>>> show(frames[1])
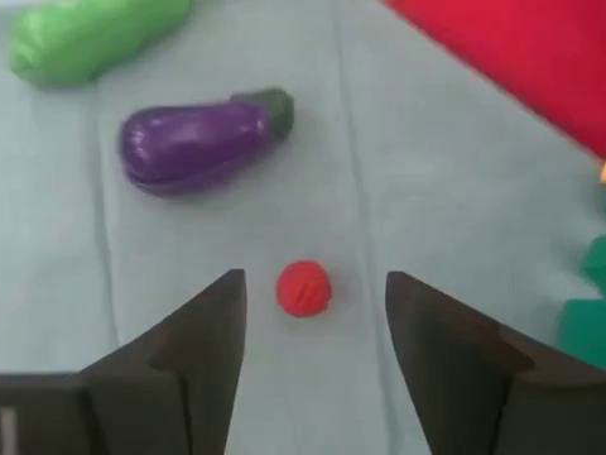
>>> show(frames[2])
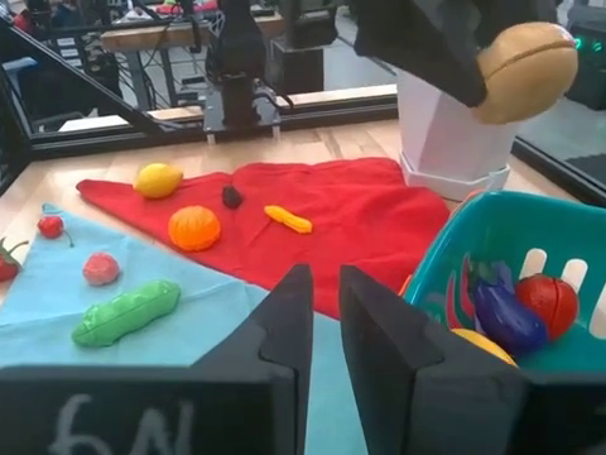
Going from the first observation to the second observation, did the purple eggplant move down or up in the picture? down
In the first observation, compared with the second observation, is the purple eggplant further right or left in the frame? left
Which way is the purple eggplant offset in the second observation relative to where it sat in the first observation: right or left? right
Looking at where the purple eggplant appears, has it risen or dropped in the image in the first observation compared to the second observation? risen
